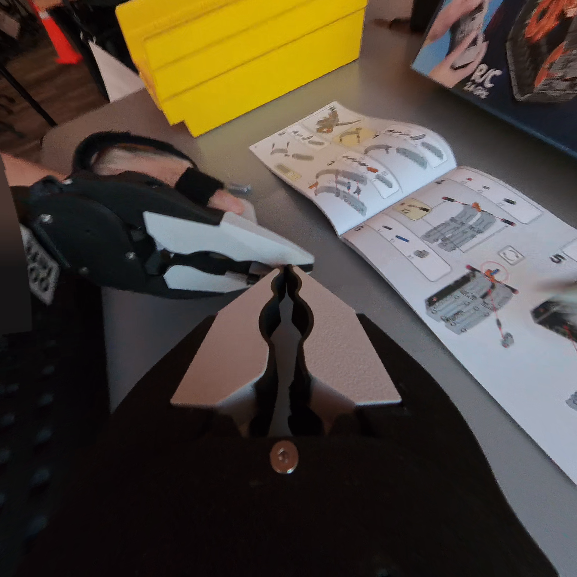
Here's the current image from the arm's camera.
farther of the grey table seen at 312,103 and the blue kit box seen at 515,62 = The grey table
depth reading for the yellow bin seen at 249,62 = 11 inches
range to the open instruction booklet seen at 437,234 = 7 inches
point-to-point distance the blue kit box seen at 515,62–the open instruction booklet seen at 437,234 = 6 inches
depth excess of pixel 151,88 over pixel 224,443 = 10 inches
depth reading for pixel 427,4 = 13 inches
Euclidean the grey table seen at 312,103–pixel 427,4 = 8 inches
